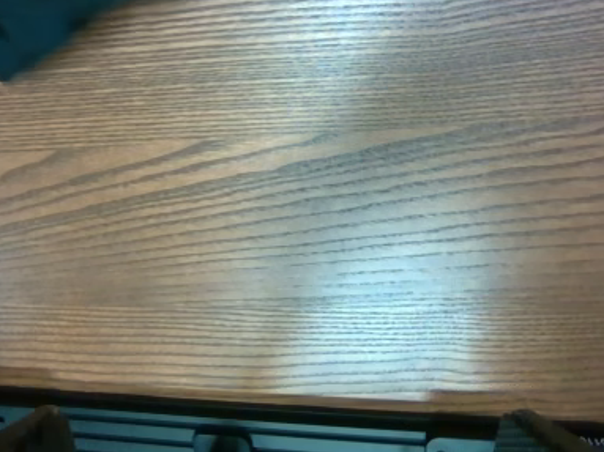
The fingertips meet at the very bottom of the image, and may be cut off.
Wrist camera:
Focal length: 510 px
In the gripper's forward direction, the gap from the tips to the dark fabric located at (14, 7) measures 10.1 in.
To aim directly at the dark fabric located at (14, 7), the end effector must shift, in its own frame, up.
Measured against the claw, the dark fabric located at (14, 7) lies left.
